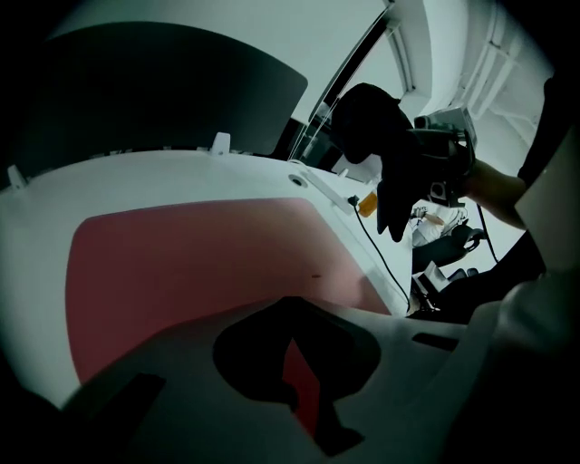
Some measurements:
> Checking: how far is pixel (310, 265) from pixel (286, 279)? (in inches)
~2.0 inches
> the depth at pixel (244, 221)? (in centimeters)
~20.4 centimeters
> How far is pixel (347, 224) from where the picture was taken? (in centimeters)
~36.7 centimeters
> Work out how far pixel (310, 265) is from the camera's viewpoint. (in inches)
~8.3 inches
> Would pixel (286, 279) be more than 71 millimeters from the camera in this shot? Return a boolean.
true
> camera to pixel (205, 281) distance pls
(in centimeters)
~12.7 centimeters
